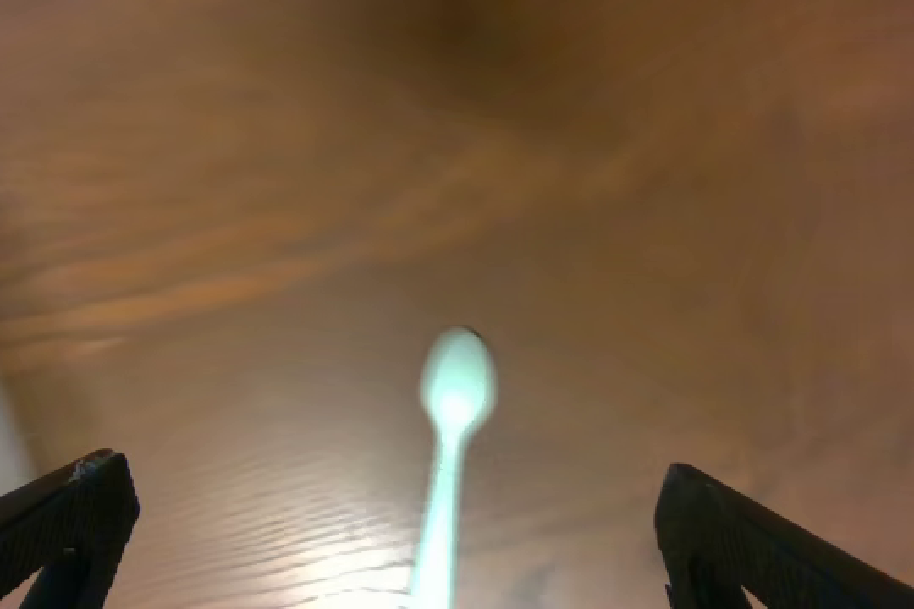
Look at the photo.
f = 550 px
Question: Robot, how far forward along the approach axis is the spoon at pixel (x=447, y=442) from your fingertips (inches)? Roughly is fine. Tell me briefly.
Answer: Approx. 6 inches.

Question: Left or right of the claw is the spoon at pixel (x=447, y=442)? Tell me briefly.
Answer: Right, that's it.

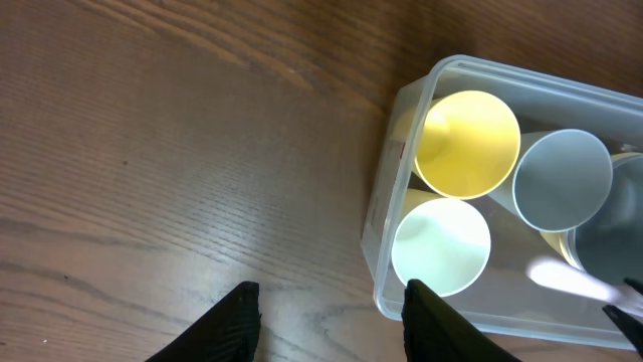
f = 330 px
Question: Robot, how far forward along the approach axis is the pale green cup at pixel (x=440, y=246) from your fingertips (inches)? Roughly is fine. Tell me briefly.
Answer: Approx. 5 inches.

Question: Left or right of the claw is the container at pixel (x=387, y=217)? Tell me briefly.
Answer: Right, that's it.

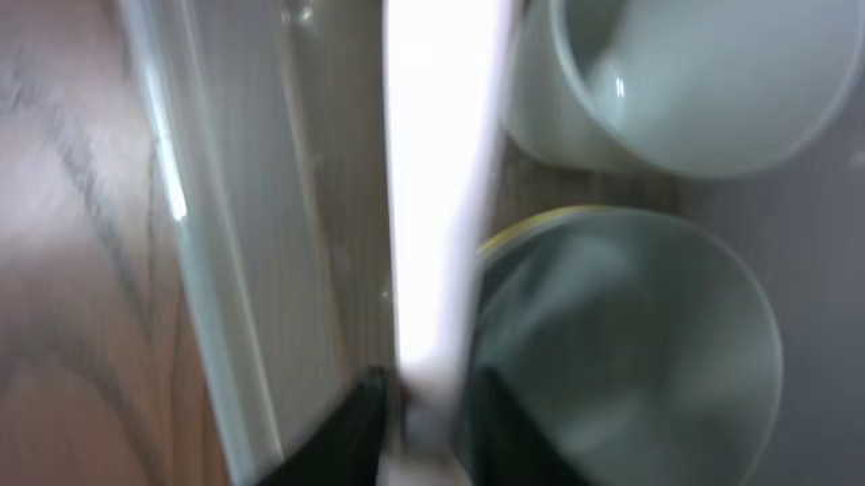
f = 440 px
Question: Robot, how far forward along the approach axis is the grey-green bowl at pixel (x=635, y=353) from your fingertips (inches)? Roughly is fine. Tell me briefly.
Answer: Approx. 3 inches.

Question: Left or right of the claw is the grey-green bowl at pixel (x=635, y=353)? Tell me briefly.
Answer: Right, that's it.

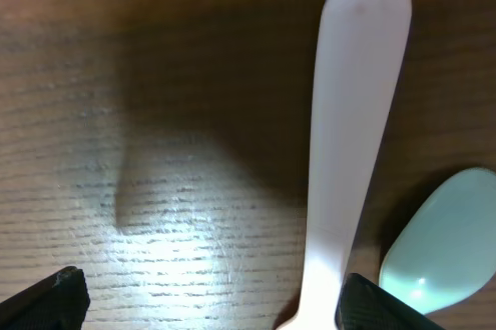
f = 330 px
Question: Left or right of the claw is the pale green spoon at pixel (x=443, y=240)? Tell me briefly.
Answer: Right, that's it.

